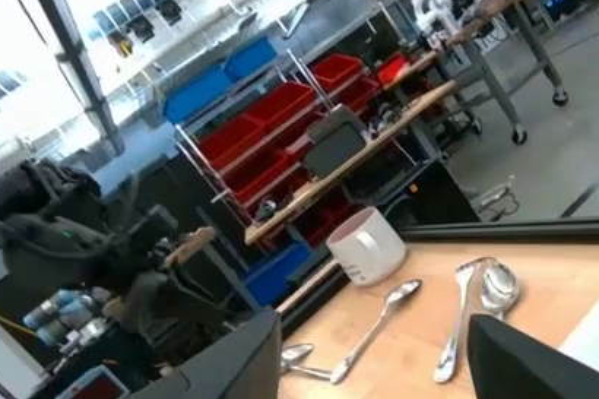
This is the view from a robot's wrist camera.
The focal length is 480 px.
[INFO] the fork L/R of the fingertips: right
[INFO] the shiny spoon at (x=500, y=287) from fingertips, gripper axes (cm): 15 right, 14 down and 31 forward
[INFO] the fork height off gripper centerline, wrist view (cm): 20 down
